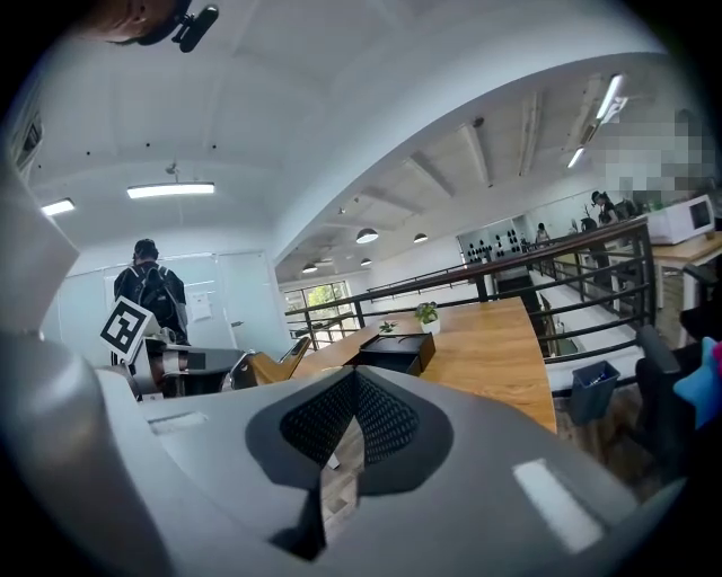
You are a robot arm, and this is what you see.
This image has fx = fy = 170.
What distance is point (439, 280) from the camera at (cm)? 122.8 centimeters.
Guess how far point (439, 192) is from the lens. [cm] 466.0 centimeters.
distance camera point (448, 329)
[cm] 73.1 centimeters.
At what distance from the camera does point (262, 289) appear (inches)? 125.3 inches.
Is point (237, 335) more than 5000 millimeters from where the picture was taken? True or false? False.
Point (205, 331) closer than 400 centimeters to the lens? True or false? True.
